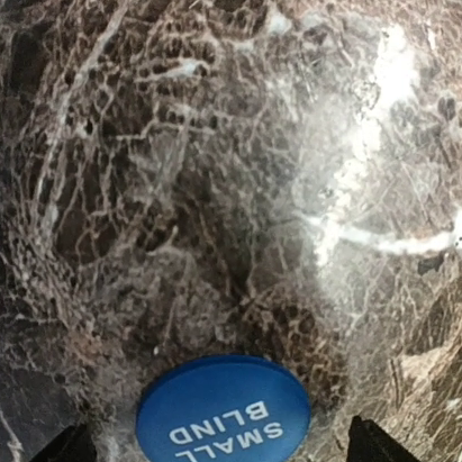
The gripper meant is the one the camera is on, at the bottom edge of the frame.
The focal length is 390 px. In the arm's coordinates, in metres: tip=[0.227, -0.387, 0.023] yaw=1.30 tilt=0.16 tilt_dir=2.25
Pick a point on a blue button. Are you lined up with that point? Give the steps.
Blue button: at (223, 419)
Where the gripper would land: (219, 434)
Offset right in the picture ≈ 0.002 m
Offset up in the picture ≈ 0.006 m
Picture right, in the arm's axes = (cos(yaw), sin(yaw)) = (cos(1.30), sin(1.30)) = (0.267, 0.964)
Picture up, in the arm's axes = (-sin(yaw), cos(yaw)) = (-0.964, 0.267)
Move = offset right × picture right + offset up × picture up = 0.002 × (0.267, 0.964) + 0.006 × (-0.964, 0.267) = (-0.005, 0.004) m
Target = tip + move = (0.227, -0.387) + (-0.005, 0.004) = (0.222, -0.383) m
Distance to move = √((-0.005)² + 0.004²) = 0.006 m
Lined up (within 0.02 m)? 0.006 < 0.02, so yes
